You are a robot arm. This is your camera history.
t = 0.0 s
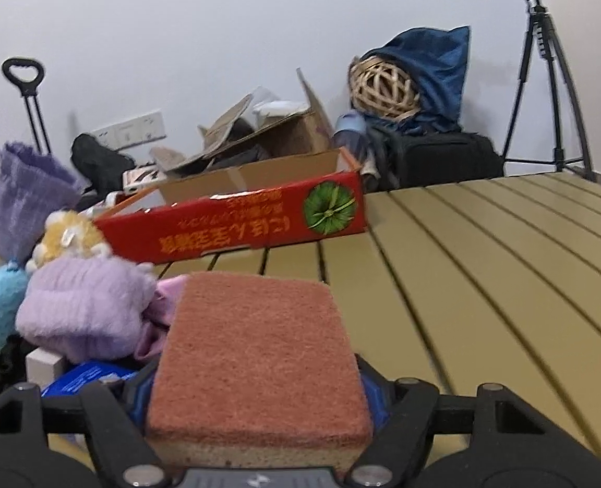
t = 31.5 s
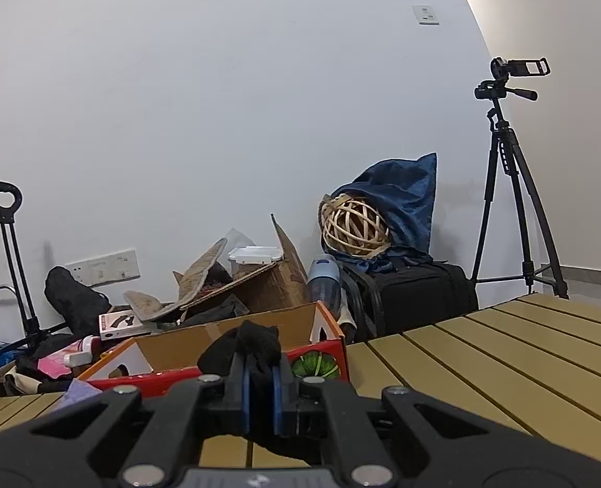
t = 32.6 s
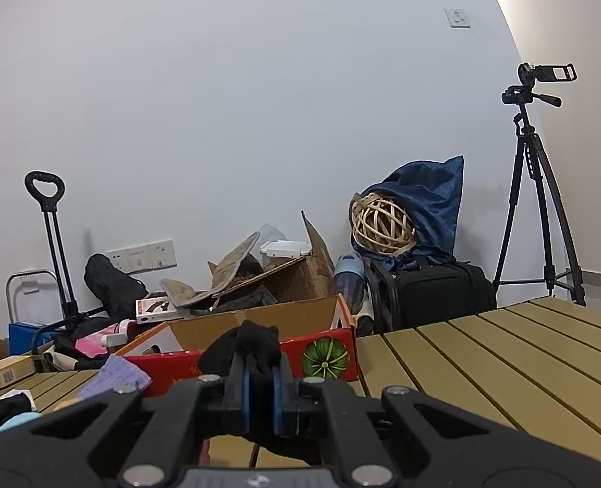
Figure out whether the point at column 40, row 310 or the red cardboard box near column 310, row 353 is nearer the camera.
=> the red cardboard box near column 310, row 353
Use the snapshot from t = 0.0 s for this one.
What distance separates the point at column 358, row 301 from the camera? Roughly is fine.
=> approximately 29 centimetres
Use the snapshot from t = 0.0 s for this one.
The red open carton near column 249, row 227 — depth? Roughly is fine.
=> approximately 43 centimetres
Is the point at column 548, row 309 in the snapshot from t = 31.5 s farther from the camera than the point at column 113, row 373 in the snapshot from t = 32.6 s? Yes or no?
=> yes
